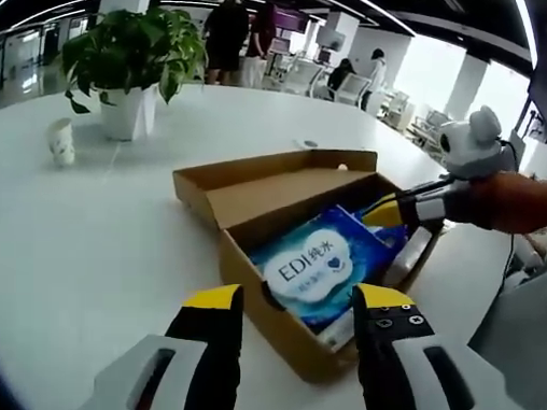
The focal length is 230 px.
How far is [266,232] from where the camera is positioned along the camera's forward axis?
0.253 metres

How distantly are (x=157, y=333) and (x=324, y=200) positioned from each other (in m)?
0.260

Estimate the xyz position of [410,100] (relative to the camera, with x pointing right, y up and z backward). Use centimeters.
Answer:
(318.3, 243.4, -423.0)

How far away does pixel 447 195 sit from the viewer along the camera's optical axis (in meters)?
0.186

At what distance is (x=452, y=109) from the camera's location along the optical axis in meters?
3.460

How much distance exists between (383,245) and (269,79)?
122.86 inches

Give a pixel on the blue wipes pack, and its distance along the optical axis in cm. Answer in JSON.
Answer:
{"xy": [319, 266], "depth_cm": 25.3}

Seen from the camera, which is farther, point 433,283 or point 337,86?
point 337,86

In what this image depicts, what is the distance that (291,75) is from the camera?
2358mm

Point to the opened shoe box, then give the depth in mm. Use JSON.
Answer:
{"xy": [269, 200], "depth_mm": 279}

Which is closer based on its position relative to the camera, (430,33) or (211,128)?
(211,128)

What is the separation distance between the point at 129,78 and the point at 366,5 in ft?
20.743

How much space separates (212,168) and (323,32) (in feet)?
13.400

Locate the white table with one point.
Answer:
[76, 243]

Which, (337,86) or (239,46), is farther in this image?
(337,86)

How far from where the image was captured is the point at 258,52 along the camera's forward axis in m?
2.361

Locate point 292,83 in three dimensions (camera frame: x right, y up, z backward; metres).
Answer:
(0.196, 1.440, -2.431)

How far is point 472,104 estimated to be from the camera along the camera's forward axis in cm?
304.4

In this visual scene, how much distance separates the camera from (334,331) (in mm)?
203

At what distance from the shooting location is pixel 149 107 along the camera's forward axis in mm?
429
